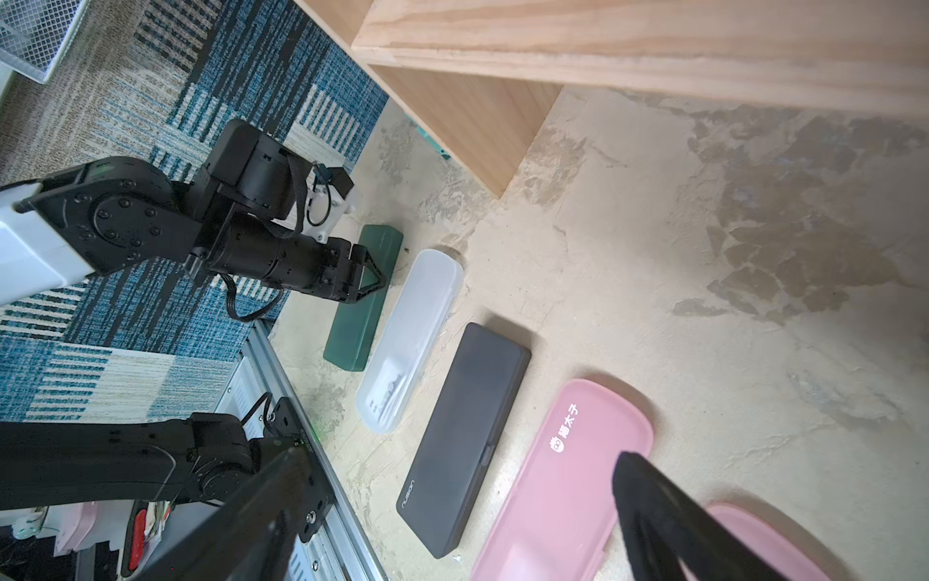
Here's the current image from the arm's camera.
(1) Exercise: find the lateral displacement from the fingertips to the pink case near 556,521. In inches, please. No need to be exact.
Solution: Right: 3 in
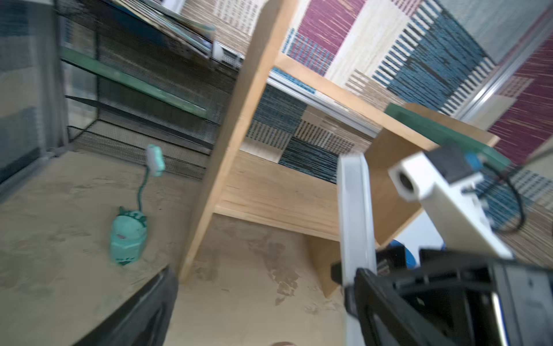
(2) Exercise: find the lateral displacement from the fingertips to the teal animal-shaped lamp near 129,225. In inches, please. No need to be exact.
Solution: Left: 10 in
